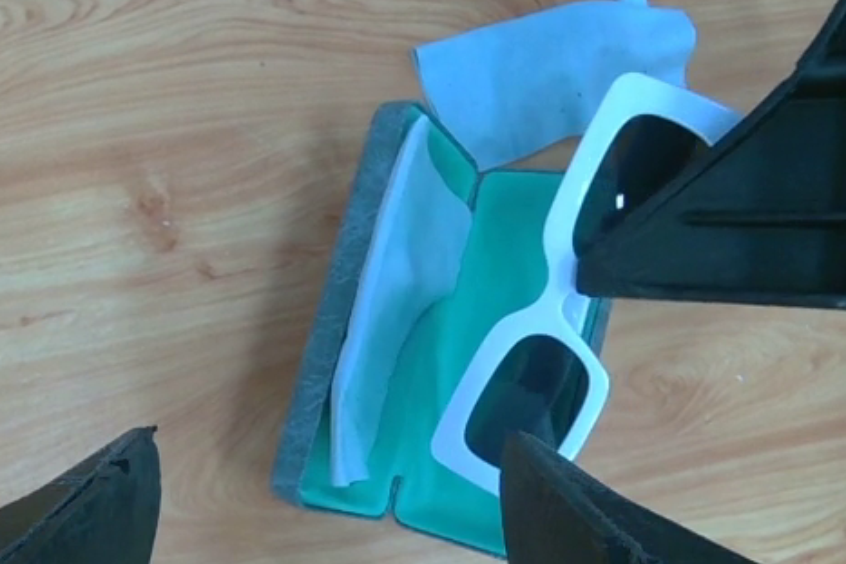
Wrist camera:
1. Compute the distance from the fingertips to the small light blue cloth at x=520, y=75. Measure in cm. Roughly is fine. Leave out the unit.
27
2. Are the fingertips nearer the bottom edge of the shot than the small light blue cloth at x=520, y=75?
yes
